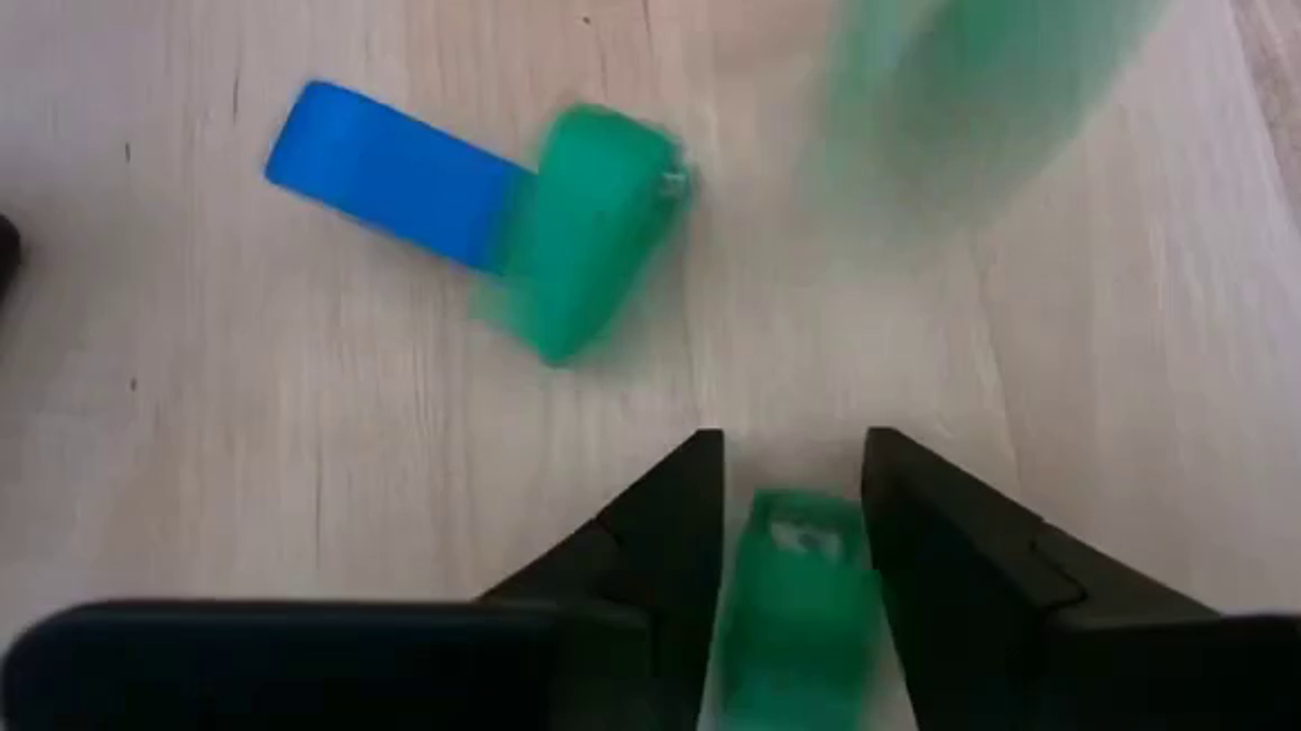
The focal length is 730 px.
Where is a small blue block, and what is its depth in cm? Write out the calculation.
Pixel: (362, 158)
Endpoints: (286, 125), (501, 220)
Size in the image = √((501 − 286)² + (220 − 125)²) = 235 px
Actual size ≈ 3.5 cm
Depth = focal length × actual size / size in the image = 730 × 3.5 / 235 = 10.9 cm
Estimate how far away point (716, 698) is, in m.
0.102
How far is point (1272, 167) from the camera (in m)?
0.107
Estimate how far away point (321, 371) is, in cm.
12.4
